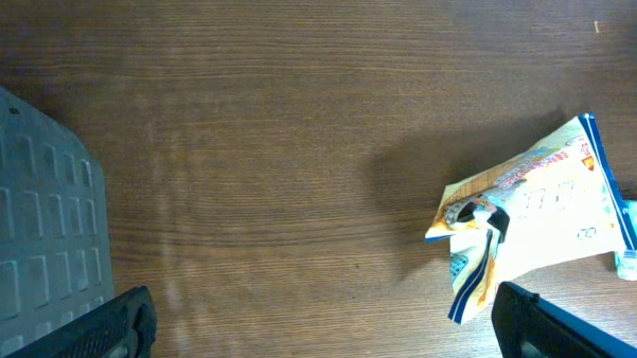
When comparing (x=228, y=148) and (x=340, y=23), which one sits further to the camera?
(x=340, y=23)

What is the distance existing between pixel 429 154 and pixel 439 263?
0.107 m

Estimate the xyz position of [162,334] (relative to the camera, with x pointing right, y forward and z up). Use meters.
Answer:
(-0.137, 0.304, -0.137)

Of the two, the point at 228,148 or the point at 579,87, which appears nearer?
the point at 228,148

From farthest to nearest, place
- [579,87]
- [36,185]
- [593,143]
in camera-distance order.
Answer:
[579,87] > [593,143] > [36,185]

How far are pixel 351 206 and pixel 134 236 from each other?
0.200 m

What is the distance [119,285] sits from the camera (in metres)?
0.306

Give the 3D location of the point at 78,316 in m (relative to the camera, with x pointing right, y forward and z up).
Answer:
(-0.167, 0.241, -0.096)

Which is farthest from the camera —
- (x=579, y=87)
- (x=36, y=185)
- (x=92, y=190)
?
(x=579, y=87)

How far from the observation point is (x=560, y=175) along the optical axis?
28.5cm

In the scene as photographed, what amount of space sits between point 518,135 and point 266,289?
0.295 meters

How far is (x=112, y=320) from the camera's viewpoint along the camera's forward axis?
0.081m

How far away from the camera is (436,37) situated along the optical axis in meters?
0.355

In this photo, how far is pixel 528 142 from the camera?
0.348m

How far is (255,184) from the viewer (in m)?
0.325

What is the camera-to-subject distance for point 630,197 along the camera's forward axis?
13.69 inches

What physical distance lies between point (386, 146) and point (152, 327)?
0.903 feet

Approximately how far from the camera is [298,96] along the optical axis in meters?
0.338

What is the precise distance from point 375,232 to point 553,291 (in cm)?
18.8

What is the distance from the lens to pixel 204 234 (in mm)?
316

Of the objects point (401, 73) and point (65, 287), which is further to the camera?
point (401, 73)

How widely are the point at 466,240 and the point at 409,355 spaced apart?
0.120 meters

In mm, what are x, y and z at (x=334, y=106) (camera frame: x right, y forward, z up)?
(16, 339, 71)
